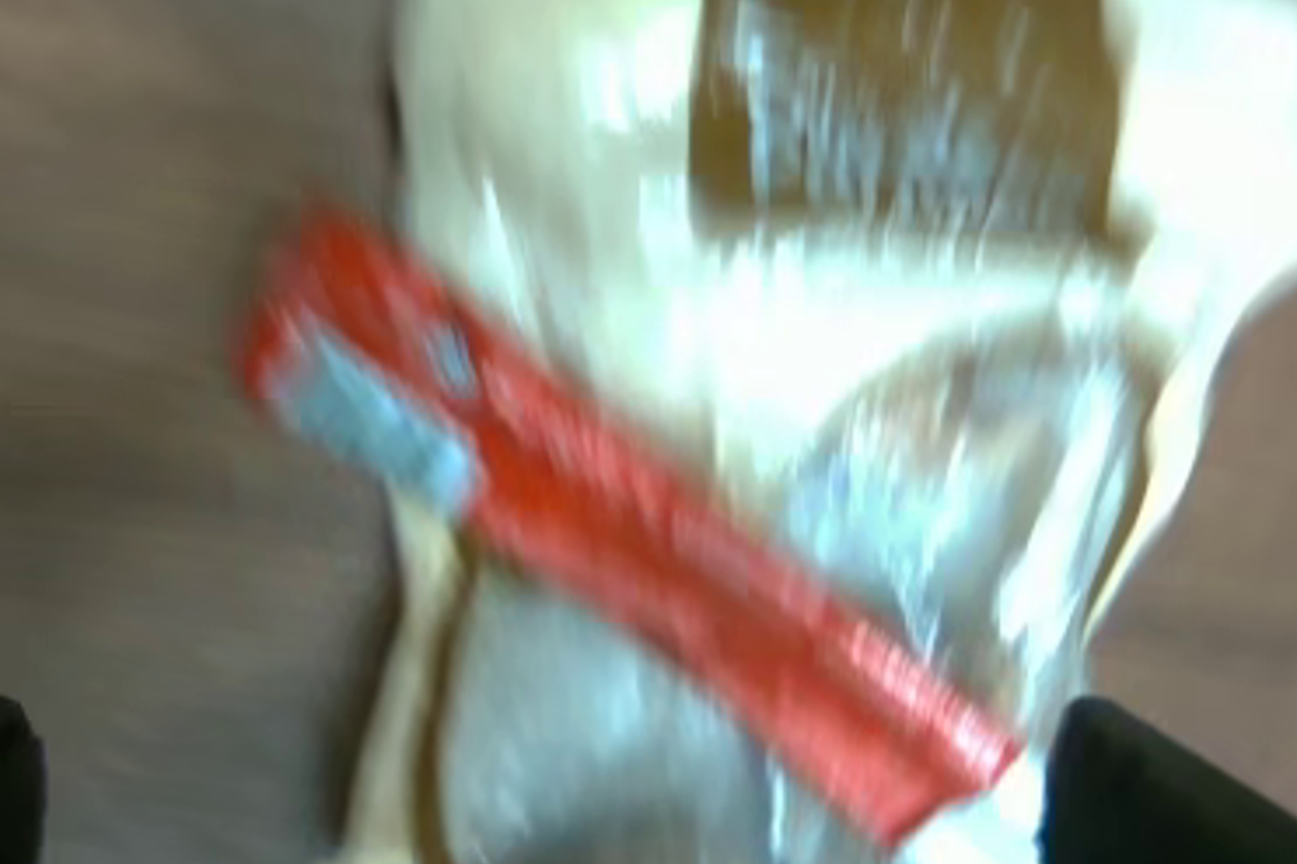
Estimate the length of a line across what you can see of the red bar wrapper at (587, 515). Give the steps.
Actual size ~ 13.8 cm
Edge pixels: (271, 285), (970, 793)
Size in the image = sqrt((970 - 271)**2 + (793 - 285)**2) = 864 px
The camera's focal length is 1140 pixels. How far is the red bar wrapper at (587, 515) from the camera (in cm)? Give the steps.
Distance from the camera = focal length * actual size / size in the image = 1140 * 13.8 / 864 = 18.2 cm
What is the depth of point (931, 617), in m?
0.18
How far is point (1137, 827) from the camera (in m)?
0.08
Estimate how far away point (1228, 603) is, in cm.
21.3
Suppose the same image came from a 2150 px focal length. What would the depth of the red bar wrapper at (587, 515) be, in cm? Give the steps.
Distance from the camera = focal length * actual size / size in the image = 2150 * 13.8 / 864 = 34.3 cm
